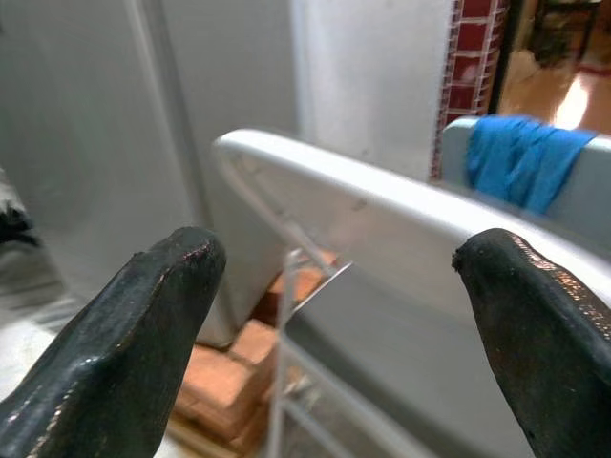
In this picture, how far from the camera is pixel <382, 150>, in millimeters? Around 870 mm.
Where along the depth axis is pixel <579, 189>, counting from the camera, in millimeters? Around 533 mm.
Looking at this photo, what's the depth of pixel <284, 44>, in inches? Around 31.0 in.
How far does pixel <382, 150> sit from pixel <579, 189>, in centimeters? Around 41.2 cm.
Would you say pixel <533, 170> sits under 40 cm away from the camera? No.
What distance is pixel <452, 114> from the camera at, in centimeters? Around 73.5 cm.
